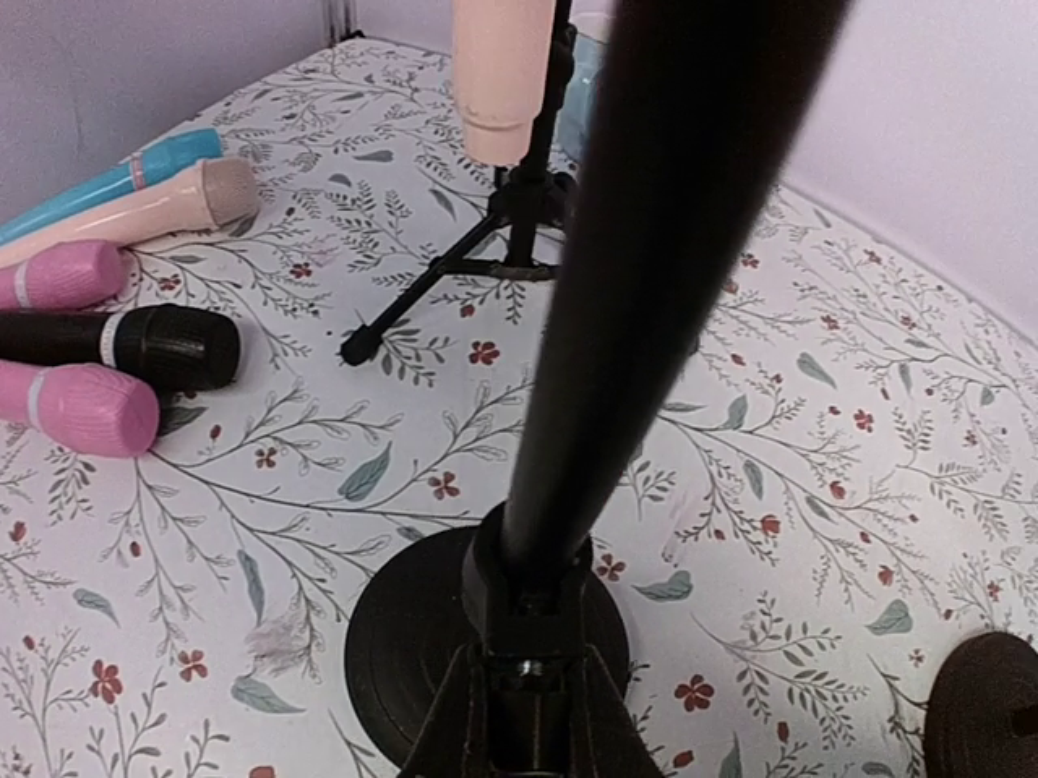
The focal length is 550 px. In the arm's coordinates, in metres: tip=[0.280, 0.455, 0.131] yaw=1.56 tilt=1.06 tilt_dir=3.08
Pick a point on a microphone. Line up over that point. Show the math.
Microphone: at (182, 349)
Where the gripper would land: (498, 700)
Gap right in the picture ≈ -0.155 m
Gap up in the picture ≈ 0.138 m
Picture right, in the arm's axes = (cos(yaw), sin(yaw)) = (cos(1.56), sin(1.56)) = (0.011, 1.000)
Picture up, in the arm's axes = (-sin(yaw), cos(yaw)) = (-1.000, 0.011)
Move = gap right × picture right + gap up × picture up = -0.155 × (0.011, 1.000) + 0.138 × (-1.000, 0.011) = (-0.140, -0.153) m
New position = tip + move = (0.280, 0.455) + (-0.140, -0.153) = (0.140, 0.302) m
Length of the move = √((-0.140)² + (-0.153)²) = 0.207 m
Already lined up (within 0.02 m)? 0.207 ≥ 0.02, so no
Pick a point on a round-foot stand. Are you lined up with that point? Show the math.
Round-foot stand: at (409, 624)
Where the gripper would land: (498, 700)
Gap right in the picture ≈ -0.034 m
Gap up in the picture ≈ 0.028 m
Picture right, in the arm's axes = (cos(yaw), sin(yaw)) = (cos(1.56), sin(1.56)) = (0.011, 1.000)
Picture up, in the arm's axes = (-sin(yaw), cos(yaw)) = (-1.000, 0.011)
Move = gap right × picture right + gap up × picture up = -0.034 × (0.011, 1.000) + 0.028 × (-1.000, 0.011) = (-0.028, -0.034) m
New position = tip + move = (0.280, 0.455) + (-0.028, -0.034) = (0.252, 0.421) m
Length of the move = √((-0.028)² + (-0.034)²) = 0.044 m
Lined up (within 0.02 m)? 0.044 ≥ 0.02, so no
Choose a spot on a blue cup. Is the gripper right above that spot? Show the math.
Blue cup: at (592, 25)
Where the gripper would land: (498, 700)
Gap right in the picture ≈ 0.061 m
Gap up in the picture ≈ 0.415 m
Picture right, in the arm's axes = (cos(yaw), sin(yaw)) = (cos(1.56), sin(1.56)) = (0.011, 1.000)
Picture up, in the arm's axes = (-sin(yaw), cos(yaw)) = (-1.000, 0.011)
Move = gap right × picture right + gap up × picture up = 0.061 × (0.011, 1.000) + 0.415 × (-1.000, 0.011) = (-0.414, 0.066) m
New position = tip + move = (0.280, 0.455) + (-0.414, 0.066) = (-0.134, 0.521) m
Length of the move = √((-0.414)² + 0.066²) = 0.419 m
Lined up (within 0.02 m)? 0.419 ≥ 0.02, so no
